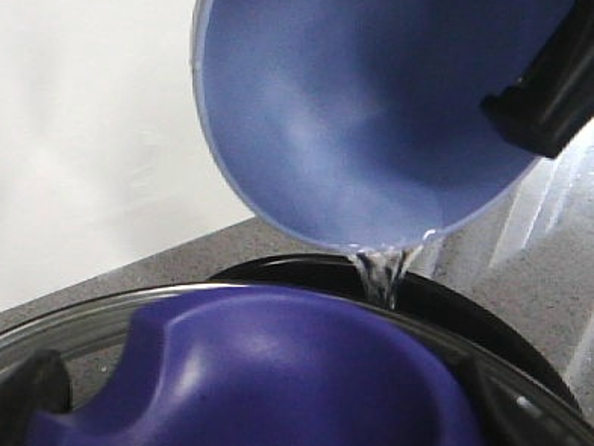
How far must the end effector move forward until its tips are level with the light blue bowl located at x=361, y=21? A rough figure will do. 19 centimetres
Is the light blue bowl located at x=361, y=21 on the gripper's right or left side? Right
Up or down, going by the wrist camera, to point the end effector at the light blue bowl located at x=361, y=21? Up
